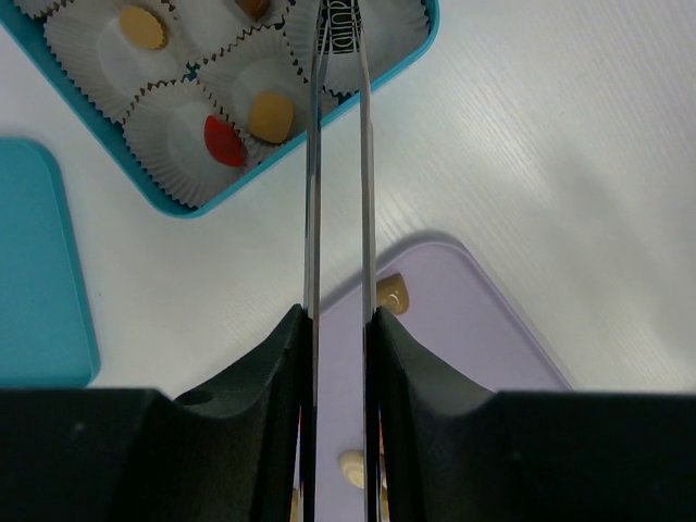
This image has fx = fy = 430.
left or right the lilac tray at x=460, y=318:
right
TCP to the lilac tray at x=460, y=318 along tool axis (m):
0.087
